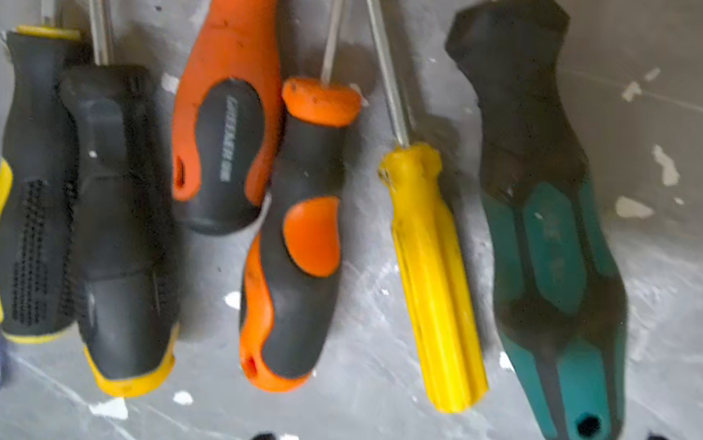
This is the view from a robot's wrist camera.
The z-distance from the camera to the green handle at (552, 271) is 0.125 m.
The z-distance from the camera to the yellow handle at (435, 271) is 0.152 m.
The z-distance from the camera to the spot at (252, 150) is 0.149 m.
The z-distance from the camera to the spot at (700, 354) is 0.151 m.
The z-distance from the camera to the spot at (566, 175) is 0.123 m.
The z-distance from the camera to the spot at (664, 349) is 0.153 m.
